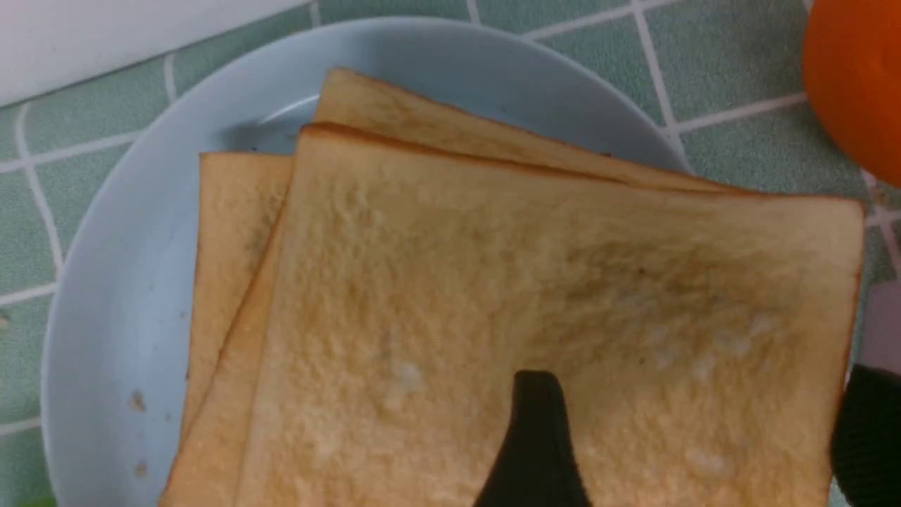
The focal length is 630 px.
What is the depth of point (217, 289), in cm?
17.7
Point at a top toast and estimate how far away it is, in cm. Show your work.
Position in the image: (493, 267)
Edge pixels: (272, 313), (839, 395)
Span in the image = sqrt((839 - 272)**2 + (395 - 313)**2) = 573 px
True span ~ 11.8 cm
Depth = focal length * true span / span in the image = 630 * 11.8 / 573 = 13.0 cm
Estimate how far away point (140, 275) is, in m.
0.21
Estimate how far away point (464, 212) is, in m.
0.14
